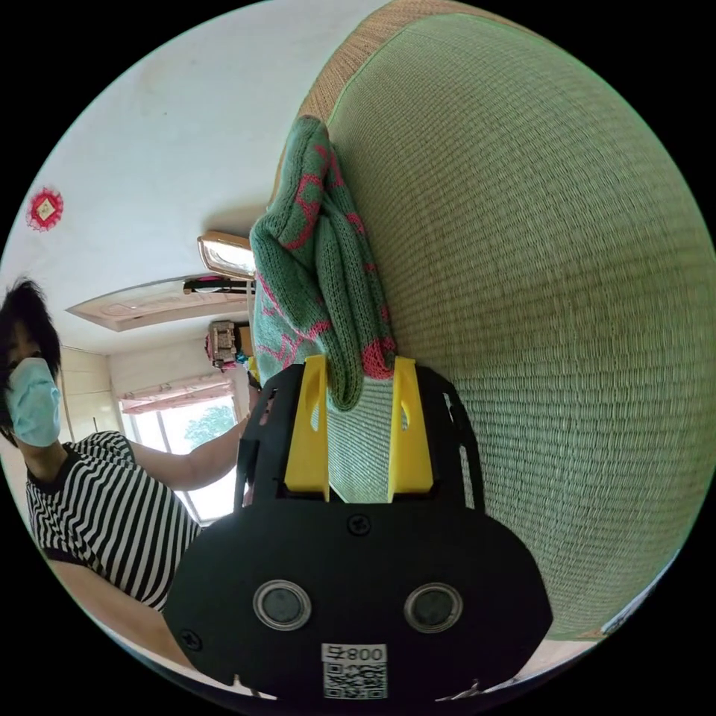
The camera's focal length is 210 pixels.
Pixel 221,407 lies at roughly 2.9 m from the camera.
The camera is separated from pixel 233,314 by 2.0 m.
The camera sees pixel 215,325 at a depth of 2.0 m.
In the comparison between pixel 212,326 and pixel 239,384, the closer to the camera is pixel 212,326.
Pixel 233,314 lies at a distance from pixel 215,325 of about 0.3 m.
